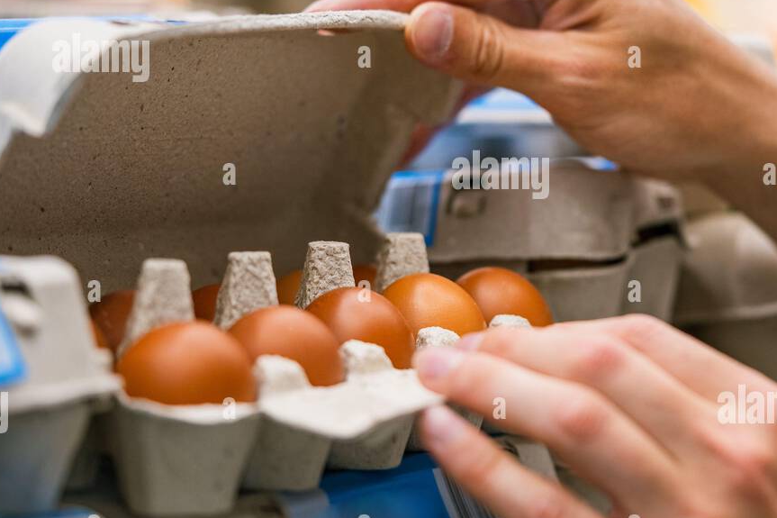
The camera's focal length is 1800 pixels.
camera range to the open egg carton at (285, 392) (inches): 24.3
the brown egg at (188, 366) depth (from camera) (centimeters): 60.5
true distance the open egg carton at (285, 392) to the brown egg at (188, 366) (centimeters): 3.5
